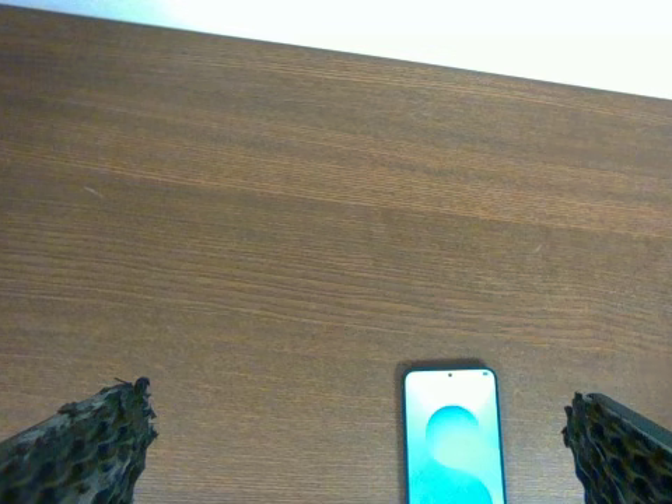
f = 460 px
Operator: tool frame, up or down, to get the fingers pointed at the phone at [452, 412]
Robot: Down
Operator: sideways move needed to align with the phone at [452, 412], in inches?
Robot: Right: 2.6 inches
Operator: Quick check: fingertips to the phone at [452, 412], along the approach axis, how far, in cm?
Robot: Around 19.0 centimetres
